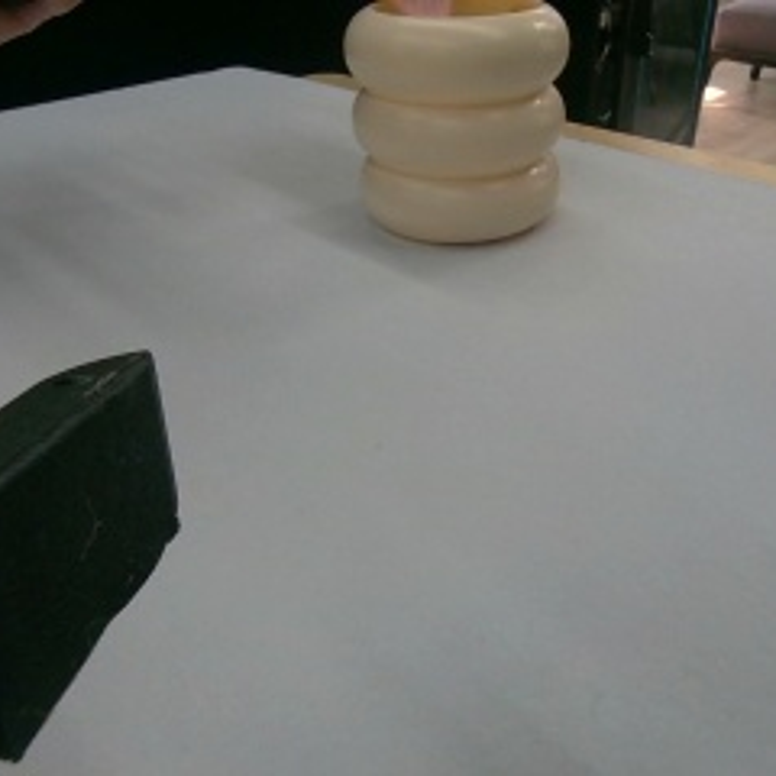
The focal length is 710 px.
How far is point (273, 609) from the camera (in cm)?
17.1
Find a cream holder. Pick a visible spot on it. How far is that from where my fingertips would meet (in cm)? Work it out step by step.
Where the fingertips would meet: pixel (523, 428), depth ≈ 11.2 cm
Cream holder: pixel (457, 105), depth ≈ 30.0 cm
Forward = object depth − fingertip depth = 30.0 − 11.2 = 18.8 cm
Right of the fingertips ≈ -1.3 cm
Down from the fingertips ≈ -12.8 cm
Total distance = √(forward² + right² + down²) = √(18.8² + (-1.3)² + (-12.8)²) = 22.8 cm
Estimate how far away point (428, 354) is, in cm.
26.3
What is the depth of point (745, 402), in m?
0.235
